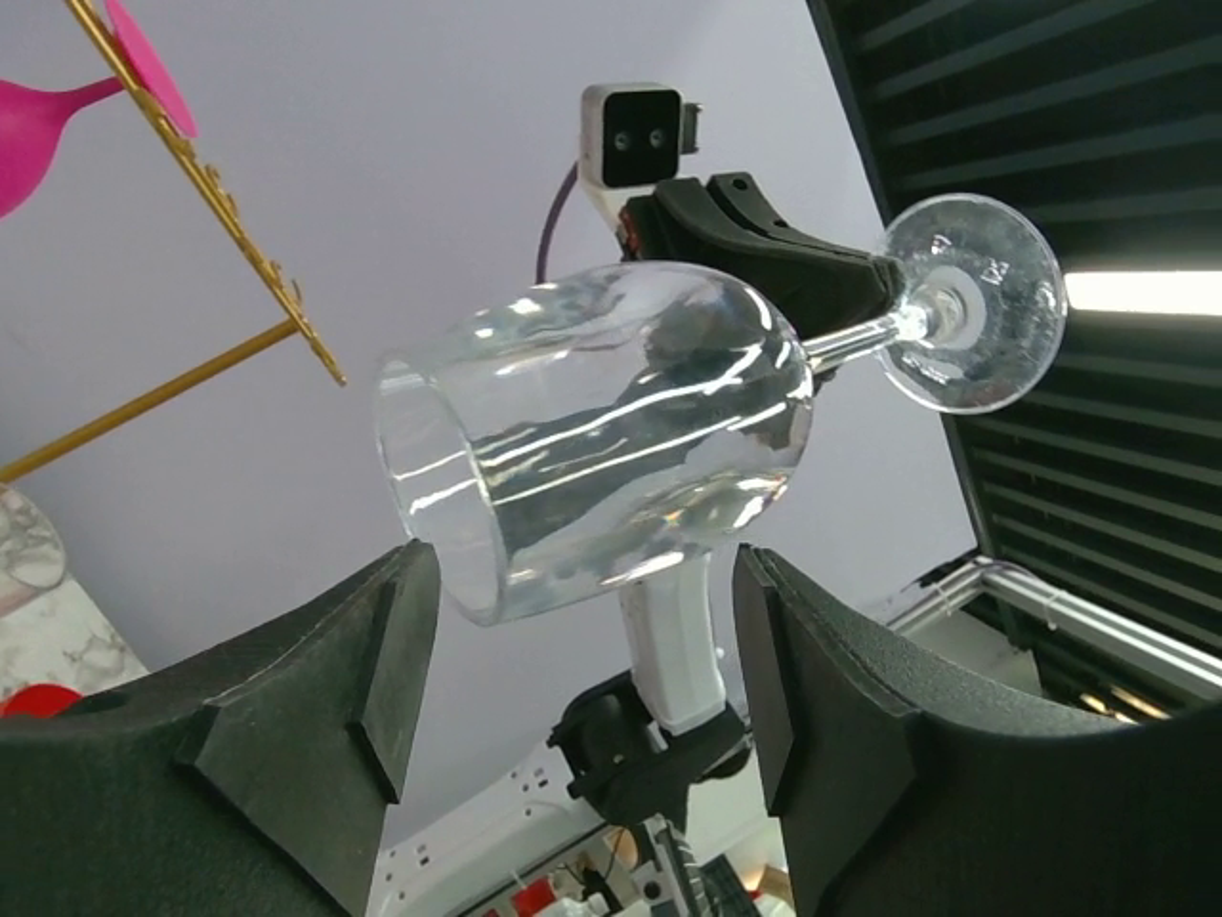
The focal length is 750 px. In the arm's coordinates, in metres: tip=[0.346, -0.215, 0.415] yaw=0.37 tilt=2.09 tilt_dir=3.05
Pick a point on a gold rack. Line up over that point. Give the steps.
Gold rack: pixel (205, 180)
Spot straight below the gripper: (583, 562)
Gap right in the picture ≈ -0.317 m
Gap up in the picture ≈ 0.188 m
Picture right, in the arm's axes = (cos(yaw), sin(yaw)) = (cos(0.37), sin(0.37)) = (0.932, 0.362)
Picture up, in the arm's axes = (-sin(yaw), cos(yaw)) = (-0.362, 0.932)
Move = gap right * picture right + gap up * picture up = -0.317 * (0.932, 0.362) + 0.188 * (-0.362, 0.932) = (-0.364, 0.060) m
New position = tip + move = (0.346, -0.215) + (-0.364, 0.060) = (-0.018, -0.155) m
Distance to move = sqrt((-0.364)^2 + 0.060^2) = 0.369 m
Already lined up (within 0.02 m)? 0.369 >= 0.02, so no
